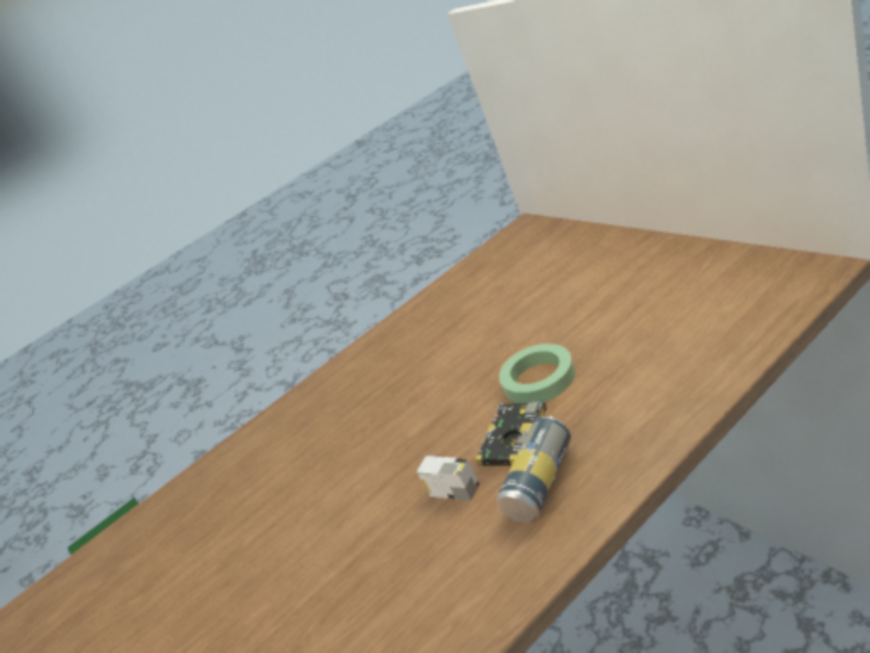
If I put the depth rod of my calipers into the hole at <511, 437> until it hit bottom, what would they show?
Around 0.8cm.
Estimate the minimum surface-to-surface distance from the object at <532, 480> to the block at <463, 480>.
Around 5.8cm.
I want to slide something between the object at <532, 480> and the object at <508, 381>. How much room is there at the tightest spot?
Around 8.5cm.
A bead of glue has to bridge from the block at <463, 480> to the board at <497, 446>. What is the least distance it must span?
Around 3.1cm.
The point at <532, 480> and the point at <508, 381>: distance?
Around 23.8cm.
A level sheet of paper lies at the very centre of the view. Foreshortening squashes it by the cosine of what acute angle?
Around 61°.
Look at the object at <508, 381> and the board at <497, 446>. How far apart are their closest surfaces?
Around 0.9cm.
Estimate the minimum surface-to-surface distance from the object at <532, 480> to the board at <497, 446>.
Around 0.8cm.
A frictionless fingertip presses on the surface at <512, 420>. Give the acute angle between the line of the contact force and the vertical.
Around 0°.
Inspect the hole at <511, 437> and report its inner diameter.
Around 3.0cm.
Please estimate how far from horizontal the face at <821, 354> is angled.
Around 90°.
